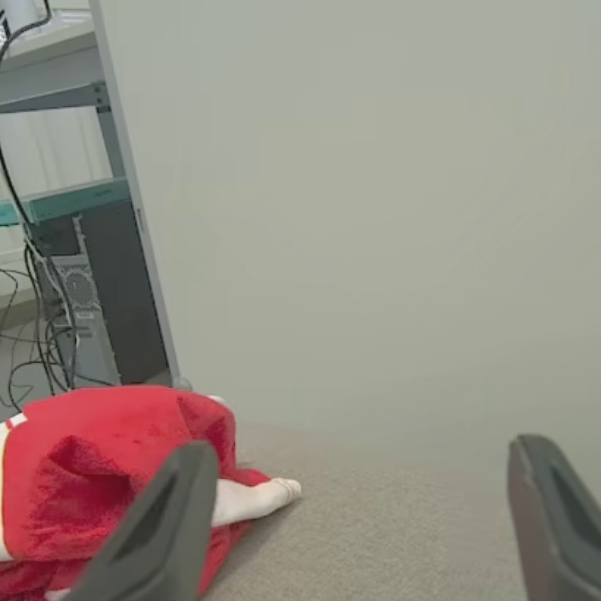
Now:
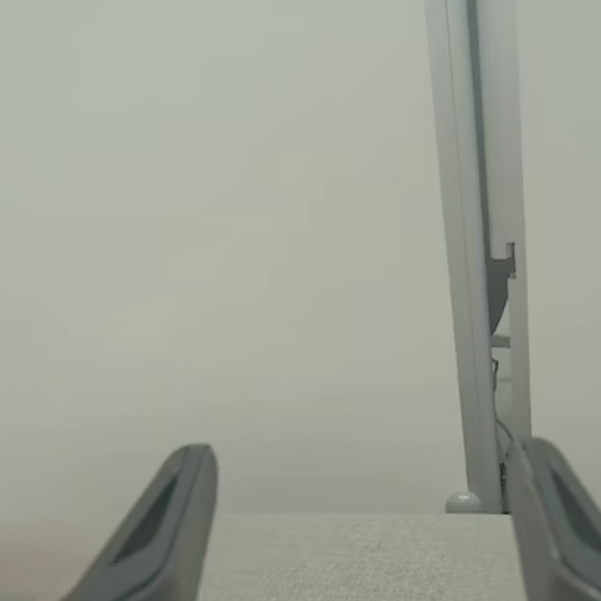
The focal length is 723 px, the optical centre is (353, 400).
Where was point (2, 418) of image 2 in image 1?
[361, 334]
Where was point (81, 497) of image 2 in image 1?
[428, 429]
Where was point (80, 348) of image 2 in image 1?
[455, 270]
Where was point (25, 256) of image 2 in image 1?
[413, 162]
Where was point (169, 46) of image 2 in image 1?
out of view
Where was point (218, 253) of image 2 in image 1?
out of view
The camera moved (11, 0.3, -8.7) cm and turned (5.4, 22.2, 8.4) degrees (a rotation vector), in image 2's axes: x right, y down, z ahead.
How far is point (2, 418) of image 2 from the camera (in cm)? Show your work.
Match in image 1: (361, 334)
Lens distortion: small
With the camera's turn undone = (361, 334) rotated by (-5.4, -22.2, -8.4) degrees = (63, 422)
Shift in x = 63 - 2 = 61 px
Pixels from centre = 63 - 353 = -290 px
Depth = (focal length × move right - pixels from centre × move ahead) / shift = (723 × 11 - (-290) × (-8.7)) / 61 = (7953 - 2523) / 61 = 5430 / 61 = 89.0 cm
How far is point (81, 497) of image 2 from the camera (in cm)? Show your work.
Match in image 1: (428, 429)
Lens distortion: small
With the camera's turn undone = (428, 429) rotated by (-5.4, -22.2, -8.4) degrees = (151, 510)
Shift in x = 151 - 81 = 70 px
Pixels from centre = 151 - 353 = -202 px
Depth = (focal length × move right - pixels from centre × move ahead) / shift = (723 × 11 - (-202) × (-8.7)) / 70 = (7953 - 1757.4) / 70 = 6195.6 / 70 = 88.5 cm
